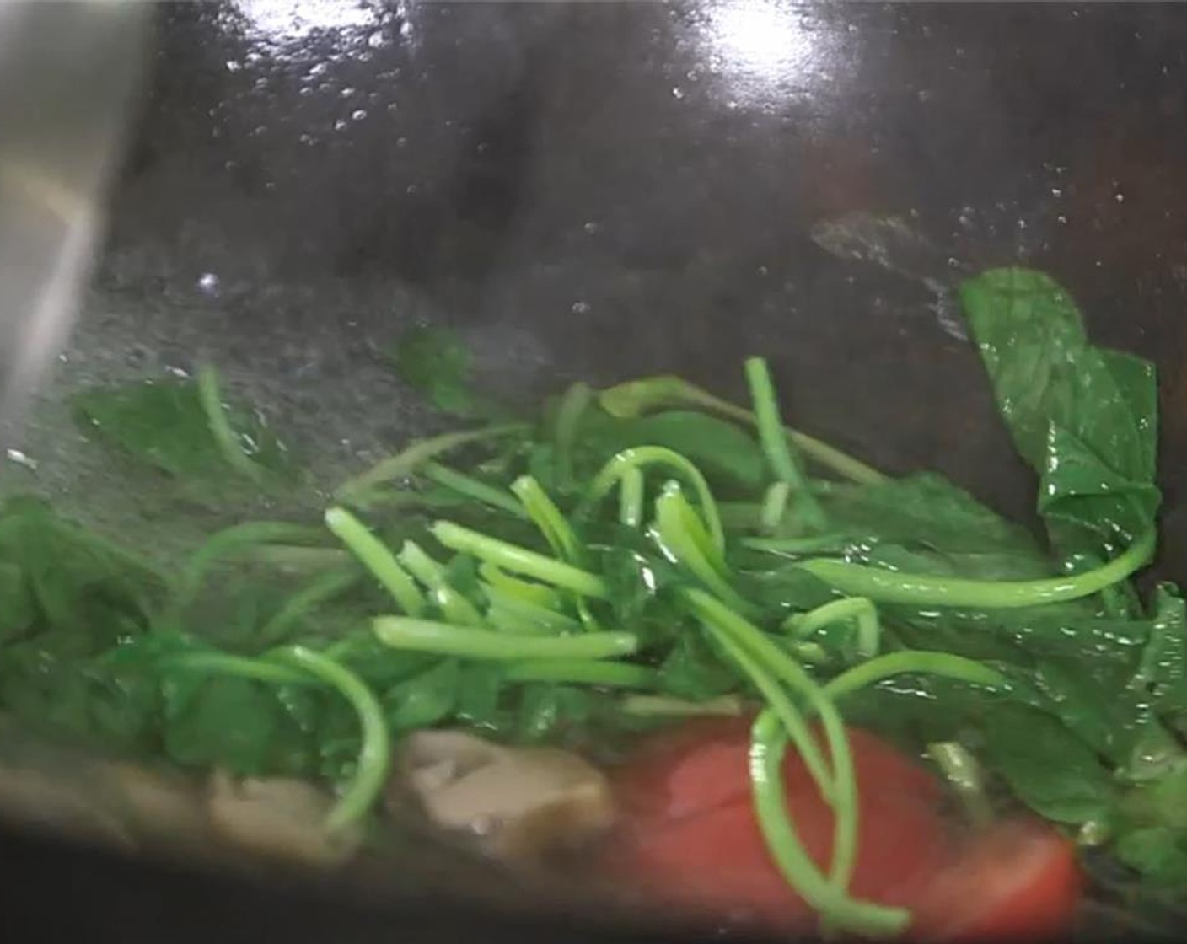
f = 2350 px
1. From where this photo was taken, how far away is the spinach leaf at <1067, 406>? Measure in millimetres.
459 mm
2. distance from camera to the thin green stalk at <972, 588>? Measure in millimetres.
433 mm
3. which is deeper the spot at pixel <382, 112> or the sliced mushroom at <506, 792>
the spot at pixel <382, 112>
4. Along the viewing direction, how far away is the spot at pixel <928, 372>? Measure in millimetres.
482 mm
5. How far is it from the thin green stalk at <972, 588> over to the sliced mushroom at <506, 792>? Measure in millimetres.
100 mm
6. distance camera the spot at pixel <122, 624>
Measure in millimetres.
418 mm
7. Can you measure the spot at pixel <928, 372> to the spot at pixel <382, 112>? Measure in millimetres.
127 mm
